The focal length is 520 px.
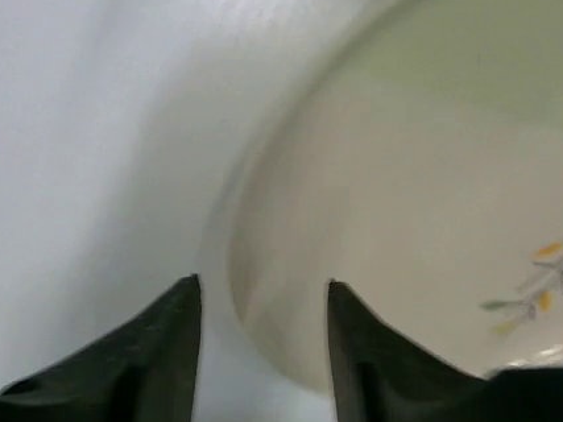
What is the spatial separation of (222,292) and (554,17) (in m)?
0.17

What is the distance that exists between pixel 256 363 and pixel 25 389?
0.18 m

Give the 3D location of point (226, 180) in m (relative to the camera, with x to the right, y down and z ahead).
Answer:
(-0.023, -0.013, 0.222)

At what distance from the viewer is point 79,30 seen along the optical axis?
0.20 m

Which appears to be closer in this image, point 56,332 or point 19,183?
point 19,183

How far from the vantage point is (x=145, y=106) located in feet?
0.69

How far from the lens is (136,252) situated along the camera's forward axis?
0.745ft

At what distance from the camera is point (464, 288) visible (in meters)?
0.21

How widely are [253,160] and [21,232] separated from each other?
0.339 ft

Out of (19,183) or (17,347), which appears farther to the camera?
(17,347)

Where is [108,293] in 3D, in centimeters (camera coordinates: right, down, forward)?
(-7.7, 3.7, 23.2)

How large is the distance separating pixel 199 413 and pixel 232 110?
0.15 meters

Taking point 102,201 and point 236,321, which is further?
point 236,321

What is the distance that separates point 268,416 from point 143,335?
0.583 ft

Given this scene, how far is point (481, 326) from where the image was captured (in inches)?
8.81

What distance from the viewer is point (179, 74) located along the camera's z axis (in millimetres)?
208

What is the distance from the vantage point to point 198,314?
135 millimetres

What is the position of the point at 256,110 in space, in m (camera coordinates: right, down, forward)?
(-0.010, -0.041, 0.214)

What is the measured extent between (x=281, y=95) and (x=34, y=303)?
142mm

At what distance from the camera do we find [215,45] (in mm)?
206

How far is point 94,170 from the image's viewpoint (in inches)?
8.49
